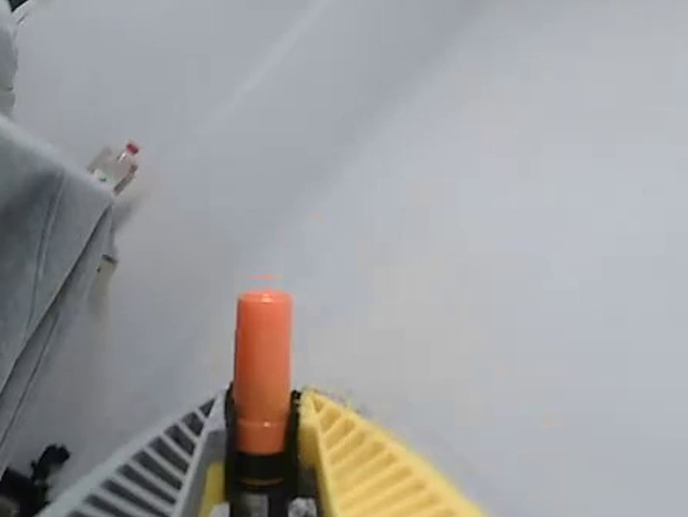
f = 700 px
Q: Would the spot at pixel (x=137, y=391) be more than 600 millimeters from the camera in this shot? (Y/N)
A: Y
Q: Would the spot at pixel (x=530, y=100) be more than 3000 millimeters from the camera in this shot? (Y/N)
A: N
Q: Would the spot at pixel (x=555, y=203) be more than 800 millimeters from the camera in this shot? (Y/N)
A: Y
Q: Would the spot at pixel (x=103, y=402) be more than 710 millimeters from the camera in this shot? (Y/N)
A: Y
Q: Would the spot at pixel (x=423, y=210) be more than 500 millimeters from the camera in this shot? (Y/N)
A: Y
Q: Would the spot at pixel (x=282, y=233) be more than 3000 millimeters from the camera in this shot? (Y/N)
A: N
